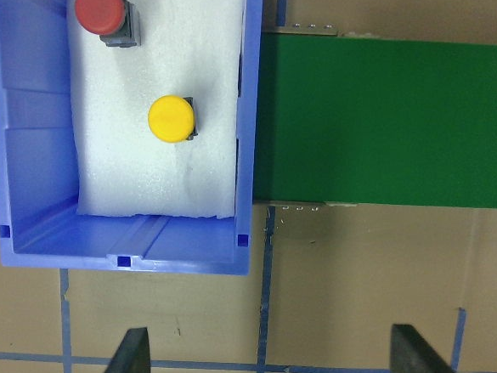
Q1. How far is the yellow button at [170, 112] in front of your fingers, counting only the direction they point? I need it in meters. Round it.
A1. 0.17 meters forward.

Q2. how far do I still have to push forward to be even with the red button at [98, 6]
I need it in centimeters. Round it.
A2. About 17 centimeters along the axis.

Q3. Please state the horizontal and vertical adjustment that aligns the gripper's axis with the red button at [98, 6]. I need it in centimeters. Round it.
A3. It's 12 centimeters left and 19 centimeters up in the gripper's frame.

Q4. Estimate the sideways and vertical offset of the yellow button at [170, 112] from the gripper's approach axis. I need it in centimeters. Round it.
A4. You'd move 7 centimeters left and 11 centimeters up.

